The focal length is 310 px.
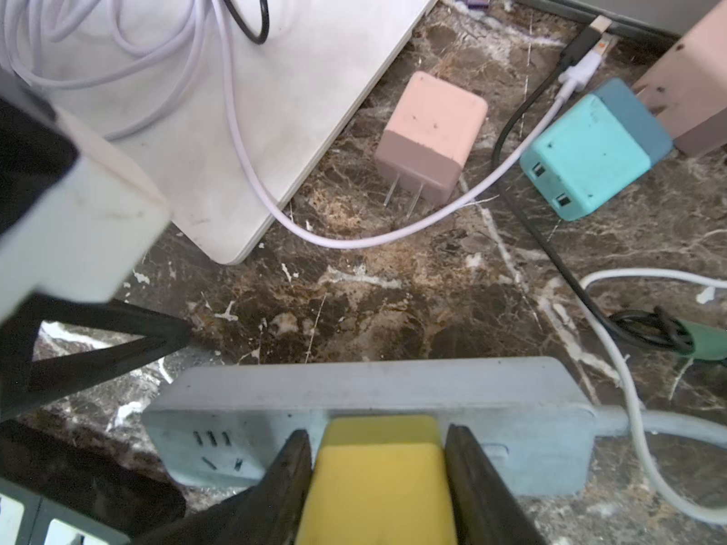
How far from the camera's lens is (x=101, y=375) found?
15.5 centimetres

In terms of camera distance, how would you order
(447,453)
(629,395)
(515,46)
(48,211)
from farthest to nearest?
(515,46), (629,395), (447,453), (48,211)

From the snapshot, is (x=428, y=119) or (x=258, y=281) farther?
(x=258, y=281)

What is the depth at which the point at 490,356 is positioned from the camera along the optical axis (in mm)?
157

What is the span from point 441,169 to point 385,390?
93 millimetres

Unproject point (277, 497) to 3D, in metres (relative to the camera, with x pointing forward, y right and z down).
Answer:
(0.069, -0.019, 0.046)

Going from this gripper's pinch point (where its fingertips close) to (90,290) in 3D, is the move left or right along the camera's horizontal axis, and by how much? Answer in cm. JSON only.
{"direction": "left", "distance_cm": 6.5}

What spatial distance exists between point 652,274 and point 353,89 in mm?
176

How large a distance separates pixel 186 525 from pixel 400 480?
0.06 meters

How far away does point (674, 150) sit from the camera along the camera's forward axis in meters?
0.15

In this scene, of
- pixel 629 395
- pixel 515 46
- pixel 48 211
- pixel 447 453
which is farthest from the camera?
pixel 515 46

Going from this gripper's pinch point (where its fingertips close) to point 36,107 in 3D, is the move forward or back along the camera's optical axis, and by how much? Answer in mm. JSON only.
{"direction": "back", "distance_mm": 37}

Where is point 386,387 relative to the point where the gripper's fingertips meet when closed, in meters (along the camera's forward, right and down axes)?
(0.023, 0.003, -0.009)

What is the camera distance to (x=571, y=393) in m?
0.10

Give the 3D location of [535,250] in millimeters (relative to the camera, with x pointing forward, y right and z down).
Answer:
(156, 91, -11)

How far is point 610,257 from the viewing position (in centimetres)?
15.0

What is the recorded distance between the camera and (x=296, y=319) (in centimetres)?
17.5

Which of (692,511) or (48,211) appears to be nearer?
(48,211)

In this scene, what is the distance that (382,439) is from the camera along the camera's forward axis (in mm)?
97

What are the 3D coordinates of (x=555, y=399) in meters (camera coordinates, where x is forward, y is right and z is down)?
(0.104, 0.068, 0.042)

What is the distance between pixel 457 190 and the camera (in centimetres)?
16.3

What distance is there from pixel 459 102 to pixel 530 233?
72mm

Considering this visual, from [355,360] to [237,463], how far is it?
0.224 feet

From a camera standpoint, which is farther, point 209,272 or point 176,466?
point 209,272

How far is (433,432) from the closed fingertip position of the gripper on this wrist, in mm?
17

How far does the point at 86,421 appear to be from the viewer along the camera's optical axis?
193 millimetres

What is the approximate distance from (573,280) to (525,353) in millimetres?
42
